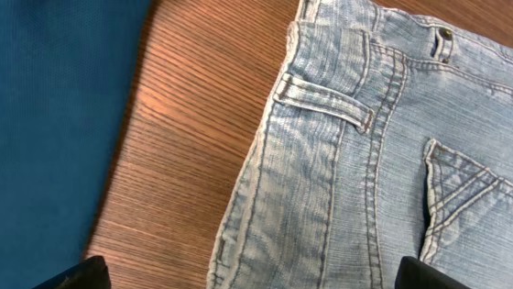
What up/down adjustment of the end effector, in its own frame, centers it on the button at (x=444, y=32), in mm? 66mm up.
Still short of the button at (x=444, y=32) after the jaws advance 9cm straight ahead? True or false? True.
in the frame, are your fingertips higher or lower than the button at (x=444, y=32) Lower.
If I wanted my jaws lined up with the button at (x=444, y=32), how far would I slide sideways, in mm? 120mm to the right.
